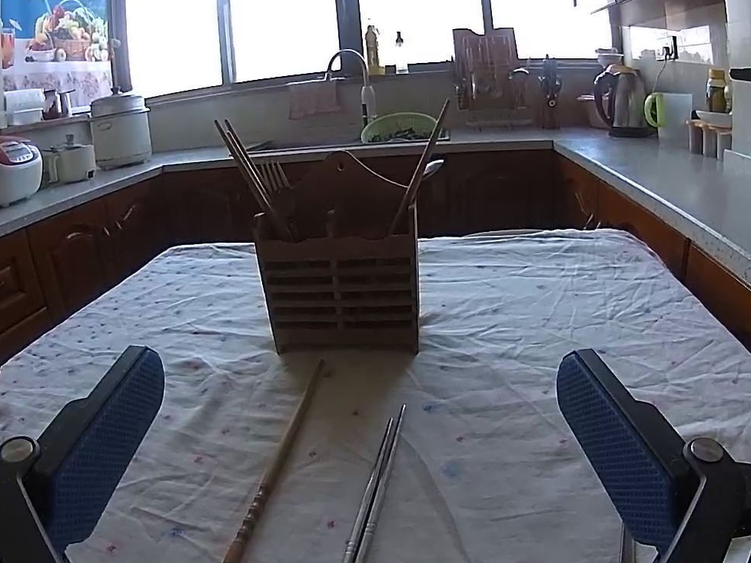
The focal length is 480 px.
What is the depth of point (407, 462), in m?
0.290
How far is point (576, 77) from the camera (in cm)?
181.3
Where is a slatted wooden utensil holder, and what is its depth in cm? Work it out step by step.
Location: (337, 289)
Opposite edges: (335, 153), (336, 346)
Apparent size = √((336 − 335)² + (346 − 153)²) = 193 px
Real size ≈ 19.0 cm
Distance = focal length × real size / apparent size = 480 × 19.0 / 193 = 47.3 cm
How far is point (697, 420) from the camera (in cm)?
26.3
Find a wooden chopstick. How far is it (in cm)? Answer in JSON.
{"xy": [298, 418], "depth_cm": 34.5}
